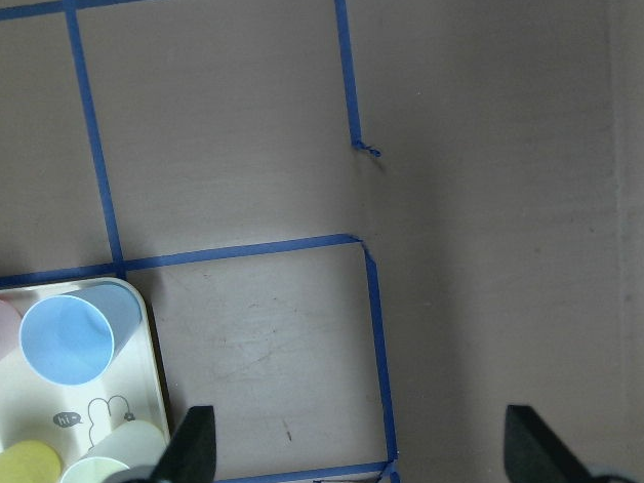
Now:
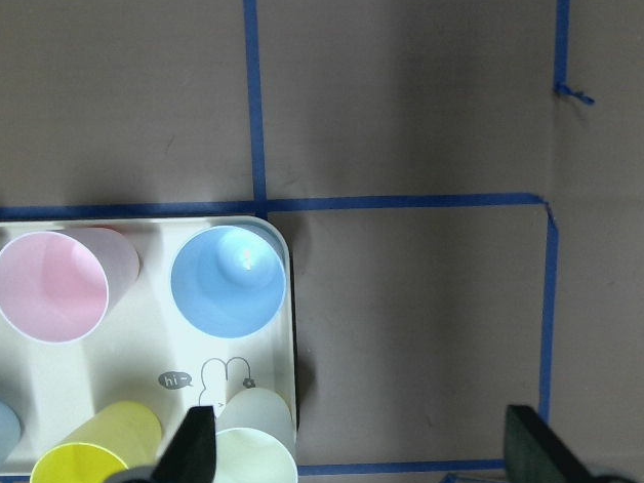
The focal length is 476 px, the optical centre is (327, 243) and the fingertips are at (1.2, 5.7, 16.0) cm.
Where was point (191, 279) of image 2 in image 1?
[51, 336]
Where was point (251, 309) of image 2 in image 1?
[106, 356]
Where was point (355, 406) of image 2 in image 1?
[223, 429]
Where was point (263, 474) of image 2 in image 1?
out of view
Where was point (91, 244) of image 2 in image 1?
out of view
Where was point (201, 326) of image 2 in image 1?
[54, 376]
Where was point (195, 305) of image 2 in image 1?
[53, 358]
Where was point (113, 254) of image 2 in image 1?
out of view
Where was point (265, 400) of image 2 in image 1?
[143, 430]
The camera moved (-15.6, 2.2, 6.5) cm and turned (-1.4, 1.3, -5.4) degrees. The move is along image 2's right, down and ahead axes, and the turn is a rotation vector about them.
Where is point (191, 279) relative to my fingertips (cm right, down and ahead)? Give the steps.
In image 1: (51, 336)
Lens distortion: small
With the camera's turn undone = (51, 336) rotated by (1.4, -1.3, 5.4) degrees = (30, 298)
Parallax in x = 30 - 191 = -161 px
Pixels from centre = 30 - 327 = -297 px
Depth = (focal length * move right - pixels from centre * move ahead) / parallax = (476 * (-15.6) - (-297) * 6.5) / (-161) = (-7425.6 - (-1930.5)) / (-161) = -5495.1 / (-161) = 34.1 cm
Right of the camera = (x - centre x) * depth / focal length = (191 - 327) * 34.1 / 476 = -9.7 cm
Down from the camera = (y - centre y) * depth / focal length = (279 - 243) * 34.1 / 476 = 2.6 cm
Offset = (right, down, depth) - fingertips = (-9.7, 2.6, 34.1) - (1.2, 5.7, 16.0) = (-10.9, -3.1, 18.1) cm
Would the fingertips close on that exact spot? no
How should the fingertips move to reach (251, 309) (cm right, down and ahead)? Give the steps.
In image 1: (106, 356)
Lens distortion: small
With the camera's turn undone = (106, 356) rotated by (1.4, -1.3, 5.4) degrees = (85, 323)
Parallax in x = 85 - 251 = -166 px
Pixels from centre = 85 - 327 = -242 px
Depth = (focal length * move right - pixels from centre * move ahead) / parallax = (476 * (-15.6) - (-242) * 6.5) / (-166) = (-7425.6 - (-1573)) / (-166) = -5852.6 / (-166) = 35.3 cm
Right of the camera = (x - centre x) * depth / focal length = (251 - 327) * 35.3 / 476 = -5.6 cm
Down from the camera = (y - centre y) * depth / focal length = (309 - 243) * 35.3 / 476 = 4.9 cm
Offset = (right, down, depth) - fingertips = (-5.6, 4.9, 35.3) - (1.2, 5.7, 16.0) = (-6.8, -0.8, 19.3) cm
Would the fingertips close on that exact spot? no
